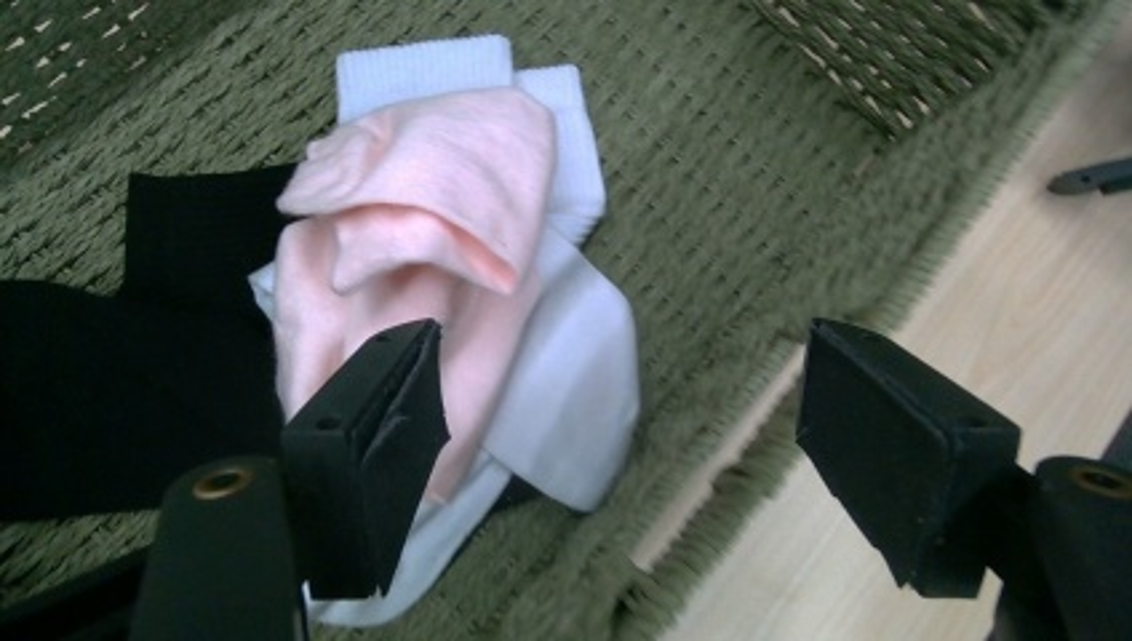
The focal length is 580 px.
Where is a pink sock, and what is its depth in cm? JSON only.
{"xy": [431, 201], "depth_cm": 17.5}
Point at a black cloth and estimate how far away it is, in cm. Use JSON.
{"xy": [118, 361], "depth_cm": 19.1}
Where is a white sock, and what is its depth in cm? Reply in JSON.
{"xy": [575, 375], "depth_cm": 21.8}
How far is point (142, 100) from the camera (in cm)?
22.3
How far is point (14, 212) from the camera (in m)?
0.209
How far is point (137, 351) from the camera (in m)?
0.190
